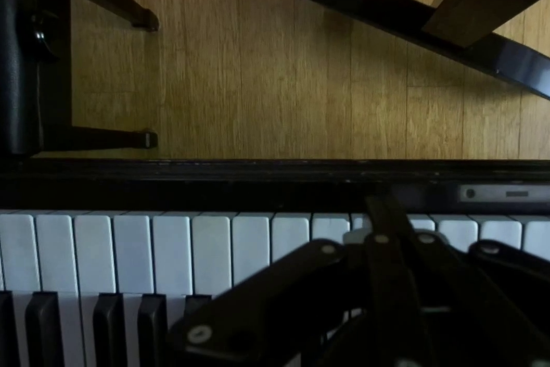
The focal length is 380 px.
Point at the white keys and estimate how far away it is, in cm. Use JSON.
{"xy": [171, 247], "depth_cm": 22.5}
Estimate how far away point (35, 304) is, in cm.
22.7
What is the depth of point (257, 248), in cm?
22.2
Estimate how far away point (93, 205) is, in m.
0.241
